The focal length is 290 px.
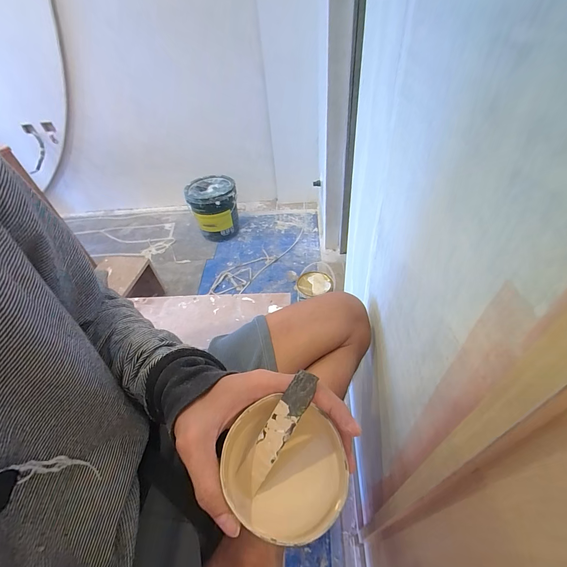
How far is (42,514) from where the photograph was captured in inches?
8.97

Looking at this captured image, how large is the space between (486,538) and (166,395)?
245 mm

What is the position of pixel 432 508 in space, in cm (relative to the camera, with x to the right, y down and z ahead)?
(14.0, 21.2, 27.1)

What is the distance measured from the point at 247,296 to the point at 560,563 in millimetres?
604

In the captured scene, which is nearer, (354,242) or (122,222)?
(354,242)

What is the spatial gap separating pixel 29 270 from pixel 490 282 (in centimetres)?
32.9

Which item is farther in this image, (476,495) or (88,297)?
(88,297)

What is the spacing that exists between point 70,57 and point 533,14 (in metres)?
2.083

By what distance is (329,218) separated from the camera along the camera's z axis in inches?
64.99

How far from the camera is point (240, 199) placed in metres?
2.047

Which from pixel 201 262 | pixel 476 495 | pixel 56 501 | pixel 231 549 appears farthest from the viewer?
pixel 201 262

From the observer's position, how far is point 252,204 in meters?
2.061

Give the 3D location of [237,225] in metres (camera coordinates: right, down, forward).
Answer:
(-0.289, -0.358, 1.790)

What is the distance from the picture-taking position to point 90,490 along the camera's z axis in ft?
0.838

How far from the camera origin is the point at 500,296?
0.179m

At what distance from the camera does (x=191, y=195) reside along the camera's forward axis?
1.599 meters

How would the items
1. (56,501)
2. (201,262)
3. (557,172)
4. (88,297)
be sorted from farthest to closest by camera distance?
1. (201,262)
2. (88,297)
3. (56,501)
4. (557,172)

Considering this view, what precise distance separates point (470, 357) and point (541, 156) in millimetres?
137

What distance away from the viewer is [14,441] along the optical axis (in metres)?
0.212

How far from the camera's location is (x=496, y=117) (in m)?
0.182

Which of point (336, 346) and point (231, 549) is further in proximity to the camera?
point (336, 346)

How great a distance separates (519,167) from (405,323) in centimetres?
23.6

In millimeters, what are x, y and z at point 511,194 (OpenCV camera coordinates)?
(133, -52, 168)
